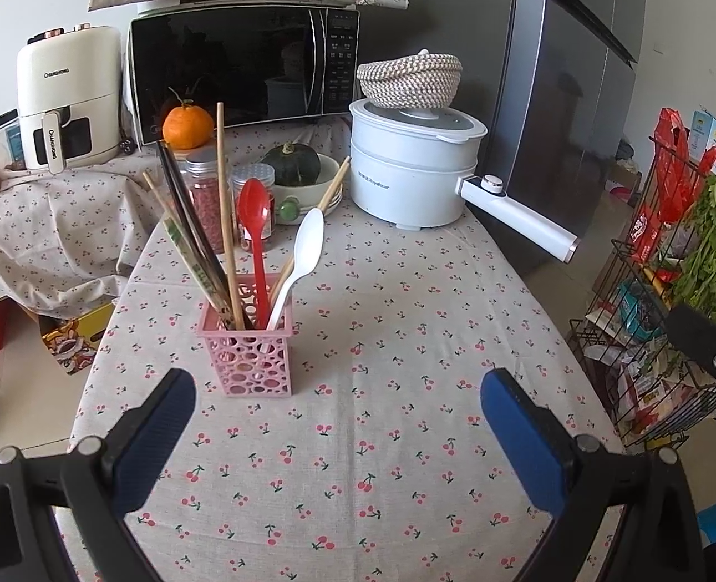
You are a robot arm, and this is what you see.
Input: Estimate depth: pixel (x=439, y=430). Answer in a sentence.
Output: From where the picture was taken, pixel (x=439, y=430) is about 30.6 cm away.
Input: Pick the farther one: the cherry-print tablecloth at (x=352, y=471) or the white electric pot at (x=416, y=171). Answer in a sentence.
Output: Measured from the camera, the farther of the cherry-print tablecloth at (x=352, y=471) and the white electric pot at (x=416, y=171) is the white electric pot.
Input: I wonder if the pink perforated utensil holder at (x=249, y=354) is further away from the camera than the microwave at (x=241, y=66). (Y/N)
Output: N
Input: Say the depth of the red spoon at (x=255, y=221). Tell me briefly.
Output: The depth of the red spoon at (x=255, y=221) is 27.3 cm.
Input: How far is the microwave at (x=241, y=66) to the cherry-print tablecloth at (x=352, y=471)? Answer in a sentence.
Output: The direct distance between the microwave at (x=241, y=66) and the cherry-print tablecloth at (x=352, y=471) works out to 63.9 cm.
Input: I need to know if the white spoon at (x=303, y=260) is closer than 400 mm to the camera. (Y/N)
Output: Y
